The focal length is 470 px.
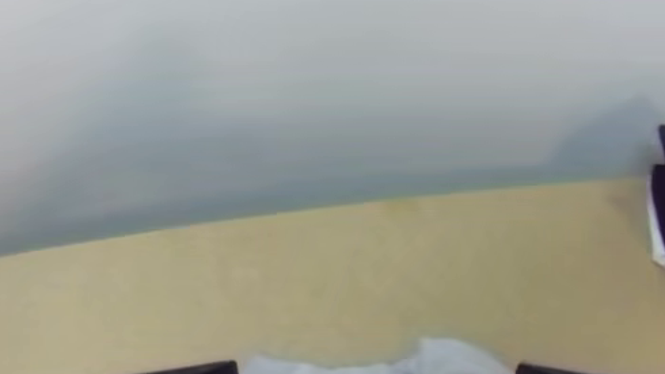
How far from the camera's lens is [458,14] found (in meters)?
0.526

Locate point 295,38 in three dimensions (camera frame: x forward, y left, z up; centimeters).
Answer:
(51.6, 4.4, 17.0)

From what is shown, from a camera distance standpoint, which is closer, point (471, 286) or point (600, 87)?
point (471, 286)

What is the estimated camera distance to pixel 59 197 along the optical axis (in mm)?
577

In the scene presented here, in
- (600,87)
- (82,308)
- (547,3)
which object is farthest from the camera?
(600,87)

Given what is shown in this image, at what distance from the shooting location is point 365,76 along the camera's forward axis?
567 mm

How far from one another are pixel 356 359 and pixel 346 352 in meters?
0.011

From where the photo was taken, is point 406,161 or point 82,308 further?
point 406,161

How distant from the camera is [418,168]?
68.3cm

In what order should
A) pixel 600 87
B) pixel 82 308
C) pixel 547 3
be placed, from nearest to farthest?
1. pixel 82 308
2. pixel 547 3
3. pixel 600 87

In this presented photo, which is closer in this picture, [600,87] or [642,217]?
[642,217]

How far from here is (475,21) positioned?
1.758 ft

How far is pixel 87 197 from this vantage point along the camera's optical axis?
0.592m

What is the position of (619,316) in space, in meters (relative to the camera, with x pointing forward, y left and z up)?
(0.428, -0.313, -0.134)

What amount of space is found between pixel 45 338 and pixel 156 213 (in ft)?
0.896

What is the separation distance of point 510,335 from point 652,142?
0.587m

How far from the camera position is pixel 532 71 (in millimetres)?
597

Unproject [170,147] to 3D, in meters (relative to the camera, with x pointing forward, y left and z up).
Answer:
(0.575, 0.207, 0.055)

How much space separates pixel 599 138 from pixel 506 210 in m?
0.315

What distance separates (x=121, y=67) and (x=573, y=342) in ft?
1.879

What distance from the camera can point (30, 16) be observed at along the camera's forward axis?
16.42 inches

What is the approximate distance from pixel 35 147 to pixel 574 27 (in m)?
0.727

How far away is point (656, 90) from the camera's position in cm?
65.0
